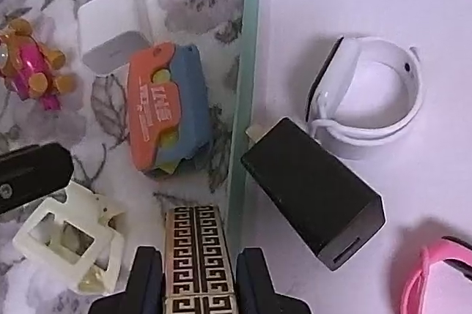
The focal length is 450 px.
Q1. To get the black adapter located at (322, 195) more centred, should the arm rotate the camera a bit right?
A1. yes

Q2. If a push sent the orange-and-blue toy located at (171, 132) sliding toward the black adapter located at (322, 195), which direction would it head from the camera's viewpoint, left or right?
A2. right

